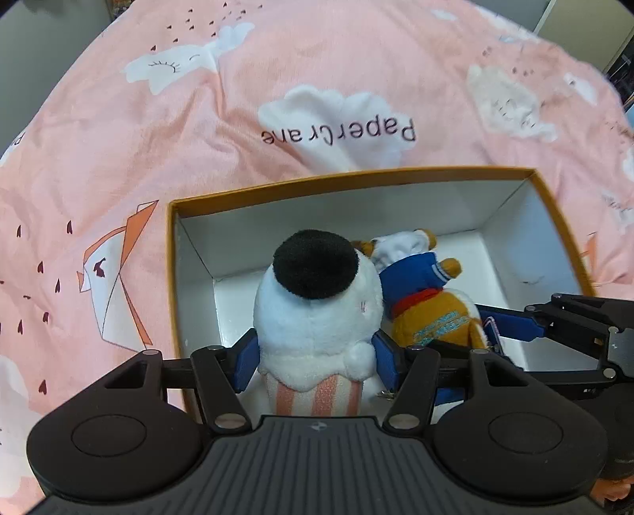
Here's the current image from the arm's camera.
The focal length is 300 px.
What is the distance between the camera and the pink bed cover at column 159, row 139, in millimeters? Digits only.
262
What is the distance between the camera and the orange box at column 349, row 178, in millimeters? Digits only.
184
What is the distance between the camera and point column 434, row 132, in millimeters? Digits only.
273
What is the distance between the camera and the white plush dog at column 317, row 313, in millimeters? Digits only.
124
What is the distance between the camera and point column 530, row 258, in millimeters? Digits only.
234
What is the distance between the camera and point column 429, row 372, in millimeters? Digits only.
83
